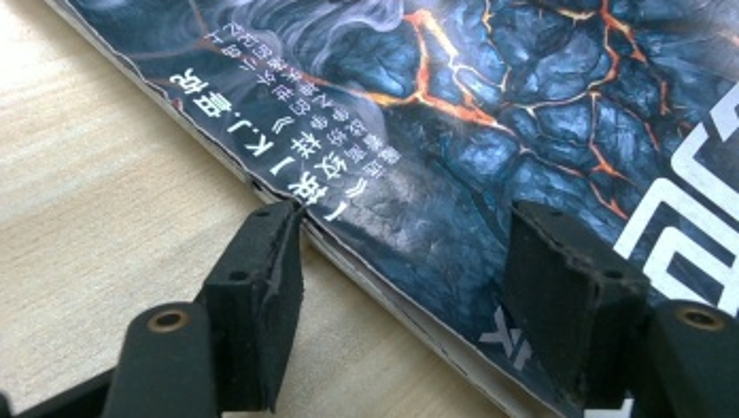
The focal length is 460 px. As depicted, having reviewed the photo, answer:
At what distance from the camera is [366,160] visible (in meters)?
0.12

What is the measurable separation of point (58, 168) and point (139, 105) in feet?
0.09

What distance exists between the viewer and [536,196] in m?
0.12

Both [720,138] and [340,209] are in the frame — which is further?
[720,138]

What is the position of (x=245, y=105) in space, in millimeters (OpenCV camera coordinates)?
(-32, -27, 117)

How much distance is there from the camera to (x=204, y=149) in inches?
4.77

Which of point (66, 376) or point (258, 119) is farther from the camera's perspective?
point (258, 119)

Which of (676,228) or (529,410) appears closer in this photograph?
(529,410)

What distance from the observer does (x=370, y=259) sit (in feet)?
0.34

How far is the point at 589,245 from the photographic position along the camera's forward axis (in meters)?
0.08

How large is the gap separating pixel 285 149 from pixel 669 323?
0.08 m

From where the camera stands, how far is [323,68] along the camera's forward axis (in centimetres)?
13.4

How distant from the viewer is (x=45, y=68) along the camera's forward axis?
12.4 cm

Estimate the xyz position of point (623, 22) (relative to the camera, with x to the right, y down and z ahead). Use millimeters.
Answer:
(98, -72, 176)

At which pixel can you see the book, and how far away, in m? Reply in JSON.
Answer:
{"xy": [514, 85], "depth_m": 0.151}

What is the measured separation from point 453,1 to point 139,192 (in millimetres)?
124

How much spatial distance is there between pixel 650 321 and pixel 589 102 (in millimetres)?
105

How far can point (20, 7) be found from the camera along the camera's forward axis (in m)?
0.13
